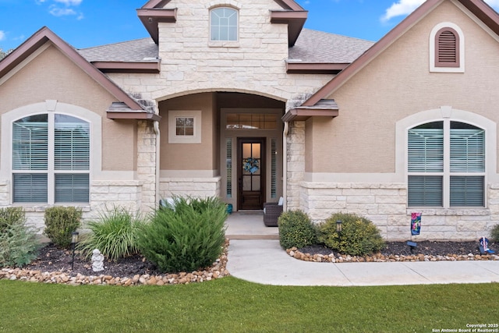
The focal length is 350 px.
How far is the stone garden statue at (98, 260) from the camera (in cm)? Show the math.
Endpoints: (97, 248), (97, 272)
Real size ≈ 41.0 cm
Apparent size = 272 - 248 = 24 px
Depth = focal length * real size / apparent size = 350 * 41.0 / 24 = 597.9 cm
